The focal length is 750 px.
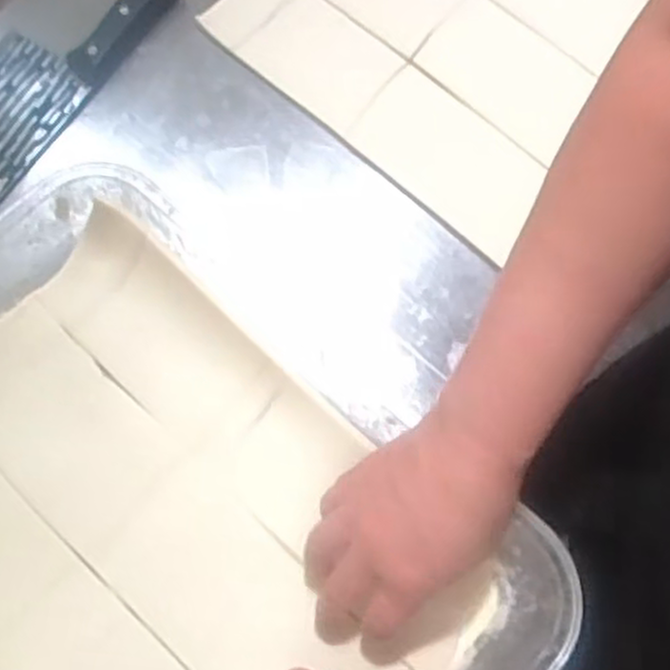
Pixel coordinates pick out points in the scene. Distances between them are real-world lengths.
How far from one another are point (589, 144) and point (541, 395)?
10.7 centimetres

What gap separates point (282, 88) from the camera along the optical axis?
1.801 feet

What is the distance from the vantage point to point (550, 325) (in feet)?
1.067

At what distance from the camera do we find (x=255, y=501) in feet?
1.483

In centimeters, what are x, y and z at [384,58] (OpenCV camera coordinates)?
(3.7, -20.7, 55.8)

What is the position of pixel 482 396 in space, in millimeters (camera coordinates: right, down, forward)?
(67, 28, 344)

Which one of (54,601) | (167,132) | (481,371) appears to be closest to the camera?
(481,371)

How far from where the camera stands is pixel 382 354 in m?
0.495

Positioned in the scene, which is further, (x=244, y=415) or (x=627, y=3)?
(x=627, y=3)

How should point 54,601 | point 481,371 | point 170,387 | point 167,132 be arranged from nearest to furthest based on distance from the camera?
point 481,371
point 54,601
point 170,387
point 167,132

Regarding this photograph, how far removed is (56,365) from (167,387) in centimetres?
7.1

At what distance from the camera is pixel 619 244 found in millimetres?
306

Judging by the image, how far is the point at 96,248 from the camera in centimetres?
47.7

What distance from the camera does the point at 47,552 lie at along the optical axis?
42.7cm

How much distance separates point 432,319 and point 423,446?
6.31 inches

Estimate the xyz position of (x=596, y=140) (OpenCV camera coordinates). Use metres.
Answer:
(0.103, -0.077, 0.301)

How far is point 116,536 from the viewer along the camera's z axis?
438mm

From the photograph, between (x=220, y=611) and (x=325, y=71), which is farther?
(x=325, y=71)

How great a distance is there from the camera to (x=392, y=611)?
0.381 metres

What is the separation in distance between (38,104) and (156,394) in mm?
236

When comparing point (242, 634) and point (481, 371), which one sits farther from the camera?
point (242, 634)

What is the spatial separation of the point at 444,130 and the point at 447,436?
0.915 feet

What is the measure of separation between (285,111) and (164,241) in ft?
0.501
